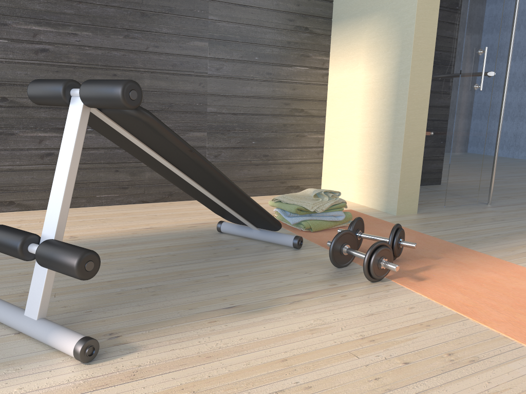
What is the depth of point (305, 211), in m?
2.756
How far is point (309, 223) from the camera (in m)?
2.747
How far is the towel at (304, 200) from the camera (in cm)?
277.7
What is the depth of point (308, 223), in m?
2.791
